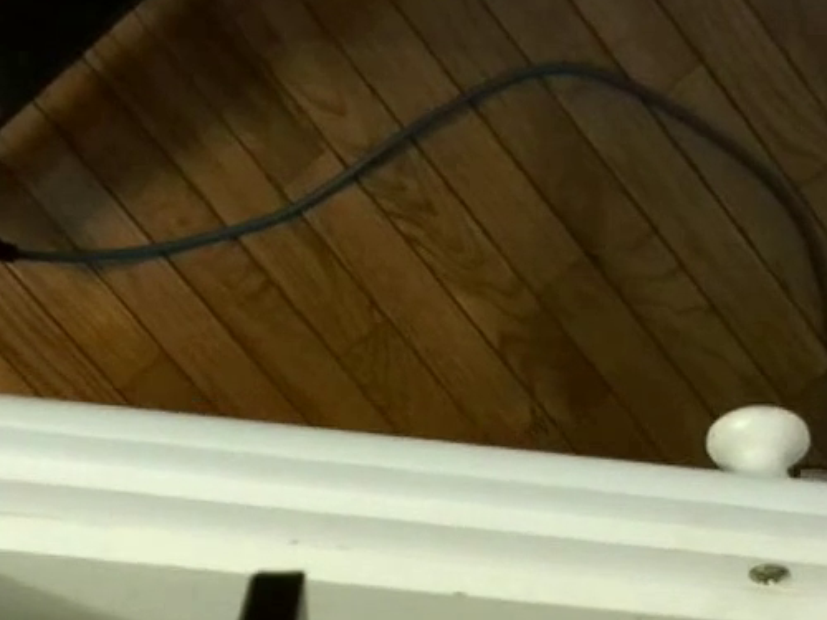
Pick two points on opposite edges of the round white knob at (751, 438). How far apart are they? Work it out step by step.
Real size ≈ 2.7 cm
Edges: (709, 434), (809, 445)
Apparent size = sqrt((809 - 709)^2 + (445 - 434)^2) = 101 px
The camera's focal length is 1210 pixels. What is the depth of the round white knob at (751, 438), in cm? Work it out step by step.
Distance from the camera = focal length * real size / apparent size = 1210 * 2.7 / 101 = 32.3 cm
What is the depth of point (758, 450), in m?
0.328
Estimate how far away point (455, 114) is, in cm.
111.8
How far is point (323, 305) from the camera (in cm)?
115.0
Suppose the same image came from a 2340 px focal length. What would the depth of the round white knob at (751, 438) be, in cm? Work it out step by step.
Distance from the camera = focal length * real size / apparent size = 2340 * 2.7 / 101 = 62.6 cm
